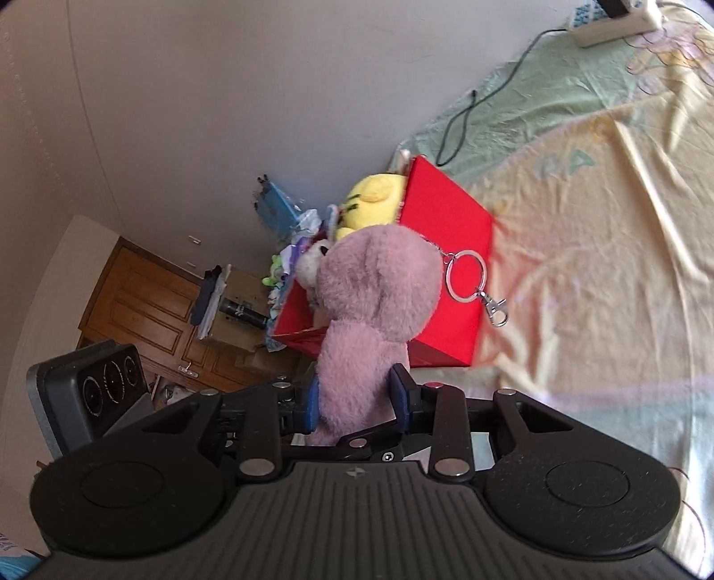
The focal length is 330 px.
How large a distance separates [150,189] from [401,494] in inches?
66.29

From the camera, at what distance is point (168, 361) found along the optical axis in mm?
2250

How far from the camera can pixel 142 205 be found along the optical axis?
4.901ft

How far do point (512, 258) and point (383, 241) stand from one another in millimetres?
212

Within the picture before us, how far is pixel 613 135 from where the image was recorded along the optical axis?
0.753 ft

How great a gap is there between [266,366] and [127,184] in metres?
1.15

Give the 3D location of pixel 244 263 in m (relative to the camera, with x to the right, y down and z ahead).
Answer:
(-0.634, -0.136, 1.770)

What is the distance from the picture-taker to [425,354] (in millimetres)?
300

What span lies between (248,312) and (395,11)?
1.06 m

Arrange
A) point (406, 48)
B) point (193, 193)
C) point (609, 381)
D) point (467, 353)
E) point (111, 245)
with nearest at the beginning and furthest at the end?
1. point (609, 381)
2. point (467, 353)
3. point (406, 48)
4. point (193, 193)
5. point (111, 245)

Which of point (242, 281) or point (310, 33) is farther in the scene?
point (242, 281)

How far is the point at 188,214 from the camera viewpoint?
1.43m

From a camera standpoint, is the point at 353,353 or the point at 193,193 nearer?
the point at 353,353

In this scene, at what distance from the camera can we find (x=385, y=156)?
2.679 ft

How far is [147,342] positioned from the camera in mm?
2194

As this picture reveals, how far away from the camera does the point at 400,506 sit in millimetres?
46

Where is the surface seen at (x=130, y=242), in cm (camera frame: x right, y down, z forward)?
(-179.7, -35.4, 215.2)

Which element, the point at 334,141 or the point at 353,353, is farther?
the point at 334,141

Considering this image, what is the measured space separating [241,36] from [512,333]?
2.552ft

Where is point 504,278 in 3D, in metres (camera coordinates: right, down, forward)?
(0.144, -0.009, 0.304)

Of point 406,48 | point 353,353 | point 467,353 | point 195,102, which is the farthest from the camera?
point 195,102

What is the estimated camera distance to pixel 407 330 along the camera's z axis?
14.1 cm

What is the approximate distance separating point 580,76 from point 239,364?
1.65 m
